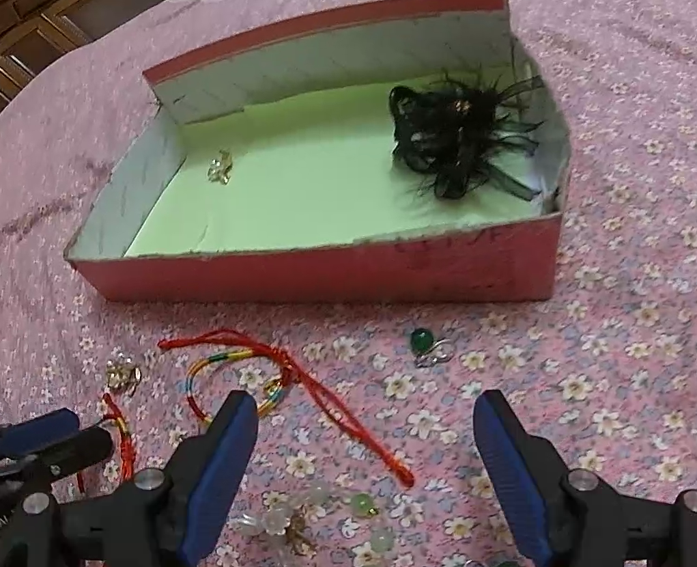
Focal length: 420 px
the point at [525, 537]–the point at [238, 121] distance (centimetres): 31.6
the point at [525, 537] z distance from camera (centimetres): 6.7
range the point at [691, 381] to the point at [614, 431] (centimetres): 4.0
